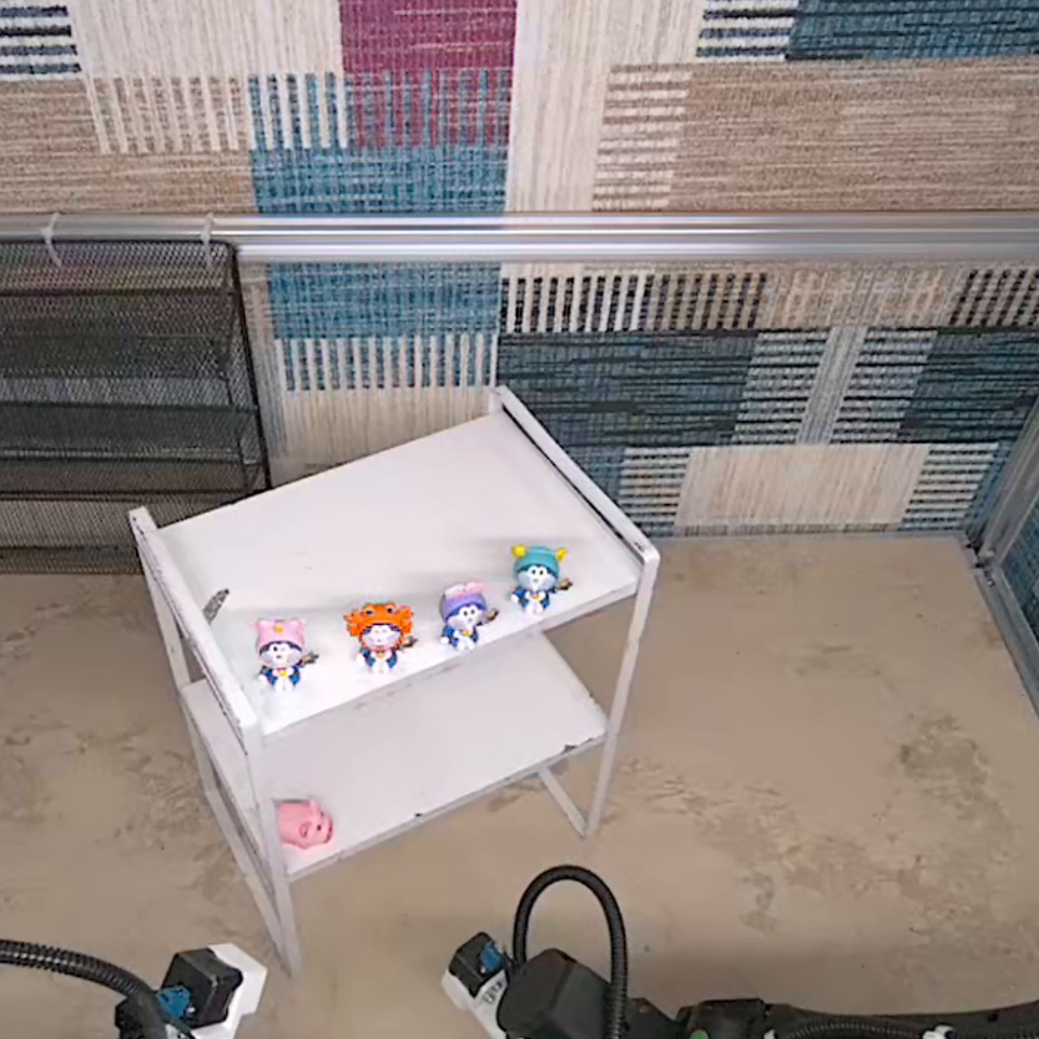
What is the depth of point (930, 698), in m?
1.113
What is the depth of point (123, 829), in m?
1.016
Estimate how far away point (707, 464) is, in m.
1.203
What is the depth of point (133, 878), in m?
0.988
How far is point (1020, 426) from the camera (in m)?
1.164
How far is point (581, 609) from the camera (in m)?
0.743
